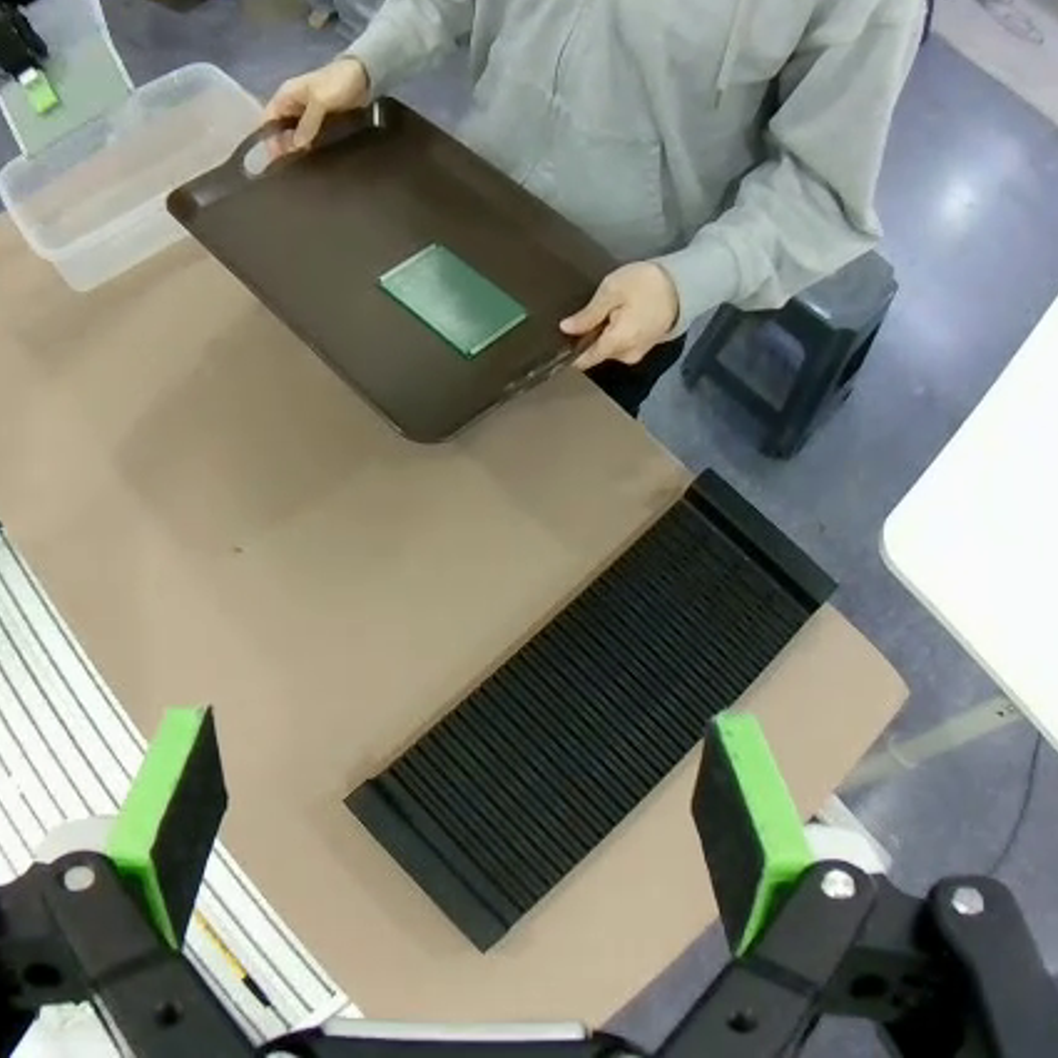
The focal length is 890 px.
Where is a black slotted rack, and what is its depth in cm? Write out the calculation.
Position in the image: (611, 700)
Edge pixels: (533, 637), (665, 776)
Span in pixels = √((665 - 533)² + (776 - 637)²) = 192 px
Physical span ≈ 17.8 cm
Distance from the camera = focal length · physical span / span in pixels = 890 · 17.8 / 192 = 82.5 cm
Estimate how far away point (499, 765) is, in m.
0.765
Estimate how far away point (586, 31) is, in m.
0.737
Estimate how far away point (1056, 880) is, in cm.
145.2
